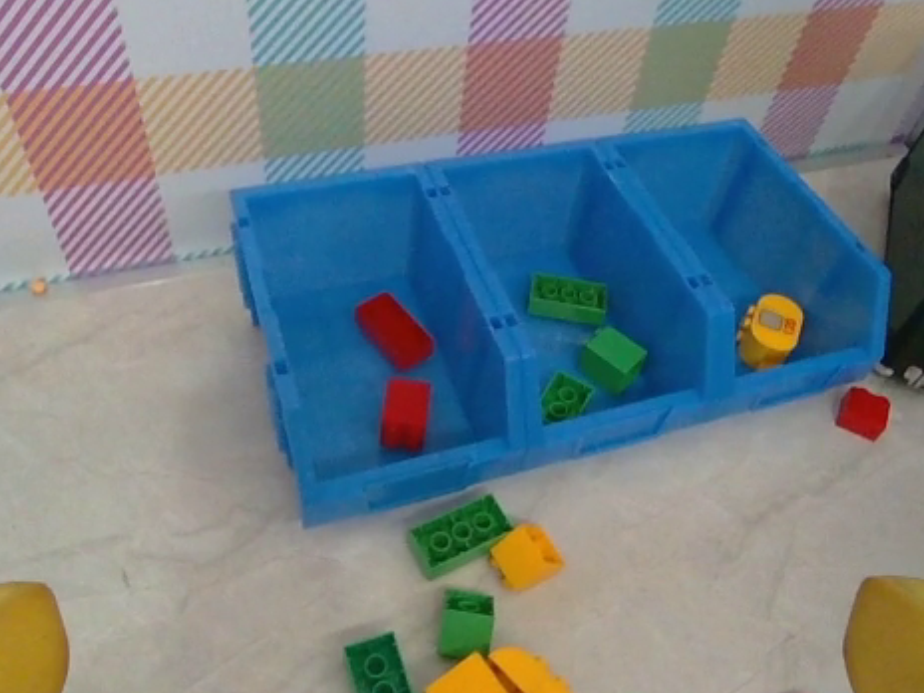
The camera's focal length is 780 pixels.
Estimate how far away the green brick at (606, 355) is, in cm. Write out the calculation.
True size ≈ 4.5 cm
Endpoints: (589, 343), (636, 377)
Size in the image = sqrt((636 - 589)^2 + (377 - 343)^2) = 58 px
Distance = focal length * true size / size in the image = 780 * 4.5 / 58 = 60.5 cm
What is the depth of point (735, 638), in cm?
50.7
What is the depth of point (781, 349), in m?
0.629
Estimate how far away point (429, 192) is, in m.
0.598
